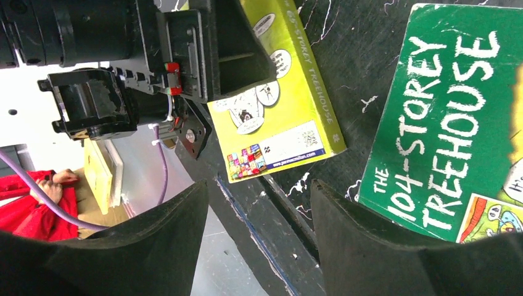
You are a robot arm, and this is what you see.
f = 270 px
How much further along its pointing direction must the tool tip go to reach the level of the lime-green cartoon book @ (277, 118)? -> Approx. 3.4 inches.
Is the lime-green cartoon book @ (277, 118) to your left, gripper-wise? (Y/N) -> N
